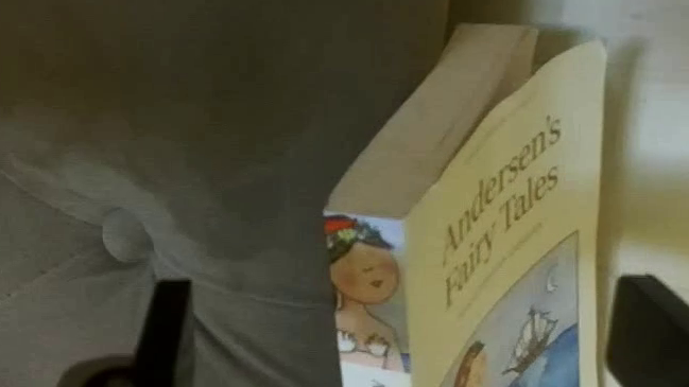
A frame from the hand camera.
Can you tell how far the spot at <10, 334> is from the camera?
About 286 millimeters from the camera.
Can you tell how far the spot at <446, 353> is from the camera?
About 235 millimeters from the camera.
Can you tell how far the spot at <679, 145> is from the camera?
About 318 millimeters from the camera.
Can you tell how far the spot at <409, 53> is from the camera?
About 242 millimeters from the camera.
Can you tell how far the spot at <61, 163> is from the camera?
About 265 millimeters from the camera.
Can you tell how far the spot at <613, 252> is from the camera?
About 337 millimeters from the camera.
